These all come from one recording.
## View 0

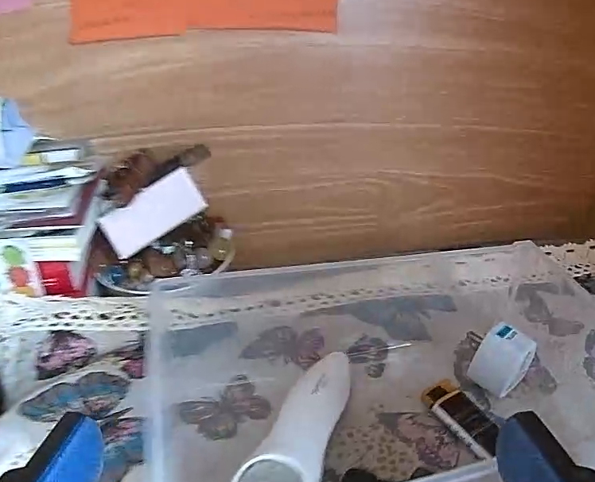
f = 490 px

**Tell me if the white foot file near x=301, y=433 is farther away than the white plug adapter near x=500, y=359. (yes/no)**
No

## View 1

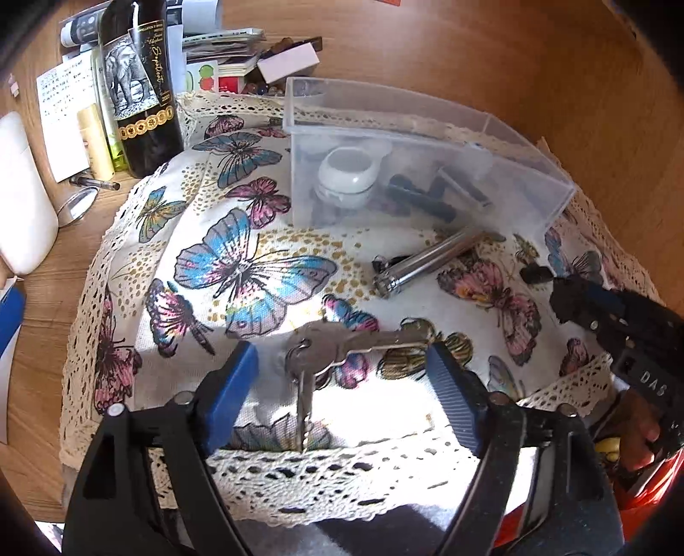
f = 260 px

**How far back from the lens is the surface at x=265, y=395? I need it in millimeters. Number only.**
105

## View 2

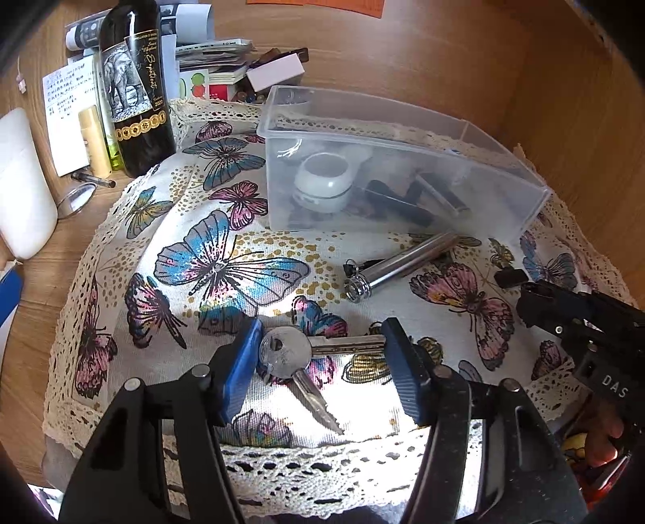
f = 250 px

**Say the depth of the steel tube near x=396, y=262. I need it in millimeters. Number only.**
154

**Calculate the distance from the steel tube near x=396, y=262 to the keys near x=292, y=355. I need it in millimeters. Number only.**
87

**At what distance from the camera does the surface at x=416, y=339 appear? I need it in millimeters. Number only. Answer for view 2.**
127

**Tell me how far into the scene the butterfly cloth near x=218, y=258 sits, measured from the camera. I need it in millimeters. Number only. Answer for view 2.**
144

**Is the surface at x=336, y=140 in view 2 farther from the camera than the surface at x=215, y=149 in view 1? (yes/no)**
No

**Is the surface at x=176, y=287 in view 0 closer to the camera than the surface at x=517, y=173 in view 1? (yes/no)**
No

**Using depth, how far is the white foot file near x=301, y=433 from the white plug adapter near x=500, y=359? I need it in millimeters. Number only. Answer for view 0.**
133

